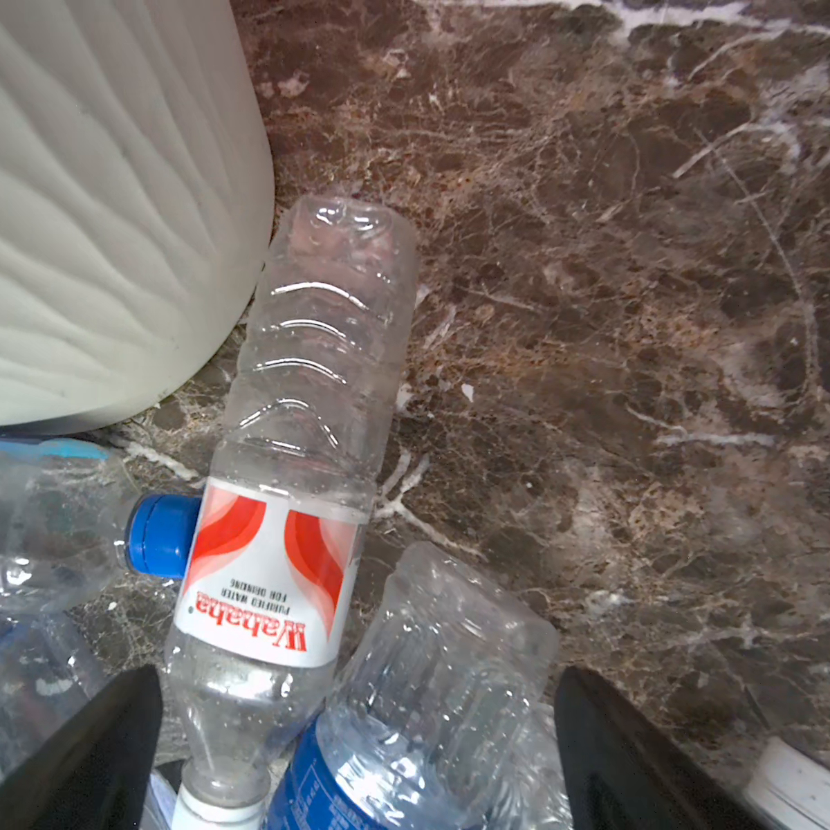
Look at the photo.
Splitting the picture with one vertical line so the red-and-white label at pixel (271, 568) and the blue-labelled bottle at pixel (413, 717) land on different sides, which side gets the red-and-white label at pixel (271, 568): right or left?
left

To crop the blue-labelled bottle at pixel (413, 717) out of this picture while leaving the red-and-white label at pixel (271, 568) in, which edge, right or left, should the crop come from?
right

